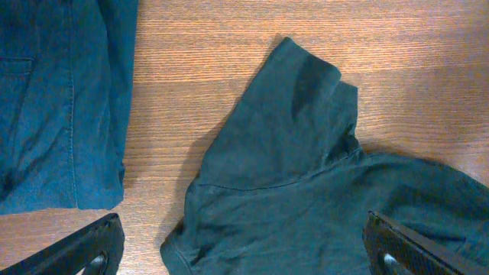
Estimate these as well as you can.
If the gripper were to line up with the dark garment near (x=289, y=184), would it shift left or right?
Going by the photo, right.
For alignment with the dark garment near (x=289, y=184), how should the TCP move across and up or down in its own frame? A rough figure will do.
Go 5 cm to the right and 9 cm down.
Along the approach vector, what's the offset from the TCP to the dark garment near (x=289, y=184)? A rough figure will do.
15 cm from the fingertips.
